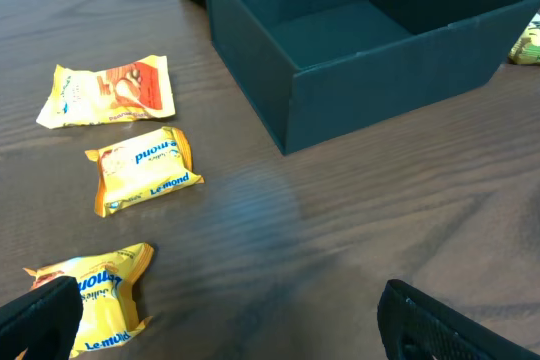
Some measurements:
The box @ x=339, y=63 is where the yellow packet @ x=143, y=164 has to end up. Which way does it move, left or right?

Right

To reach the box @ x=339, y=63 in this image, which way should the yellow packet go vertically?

Up

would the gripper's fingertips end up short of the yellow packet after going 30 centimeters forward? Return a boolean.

False

